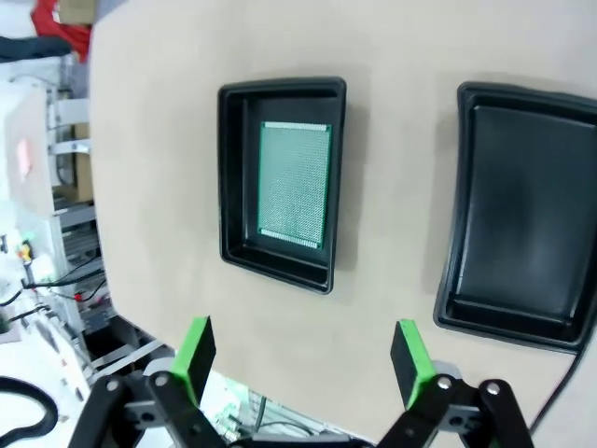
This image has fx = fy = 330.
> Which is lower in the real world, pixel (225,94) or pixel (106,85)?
pixel (106,85)
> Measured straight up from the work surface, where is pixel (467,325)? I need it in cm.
2.9 cm
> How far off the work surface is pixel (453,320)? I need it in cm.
2.8 cm
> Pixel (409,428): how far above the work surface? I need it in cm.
21.2 cm
